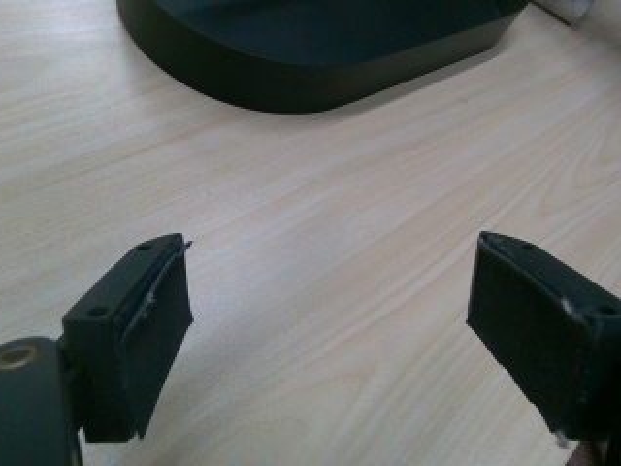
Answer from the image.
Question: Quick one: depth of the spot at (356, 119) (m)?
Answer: ~0.220 meters

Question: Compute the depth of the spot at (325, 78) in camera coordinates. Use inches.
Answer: ~7.6 inches

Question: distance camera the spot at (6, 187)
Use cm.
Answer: ~14.3 centimeters

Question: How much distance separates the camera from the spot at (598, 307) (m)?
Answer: ~0.069 meters

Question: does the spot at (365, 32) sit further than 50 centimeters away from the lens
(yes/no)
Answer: no

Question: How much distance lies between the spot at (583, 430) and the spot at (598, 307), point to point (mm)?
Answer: ~21 millimeters

